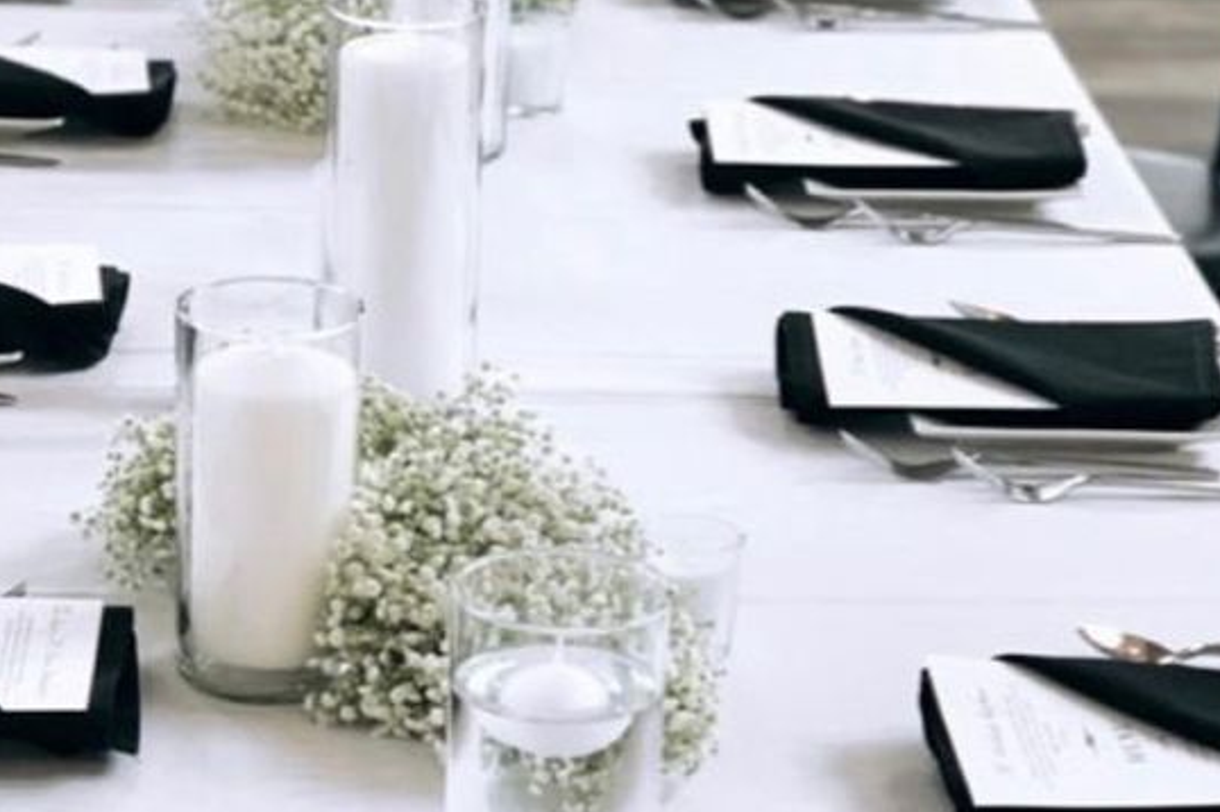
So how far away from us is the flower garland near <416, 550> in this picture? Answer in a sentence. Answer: Measured from the camera, the flower garland near <416, 550> is 8.6 ft away.
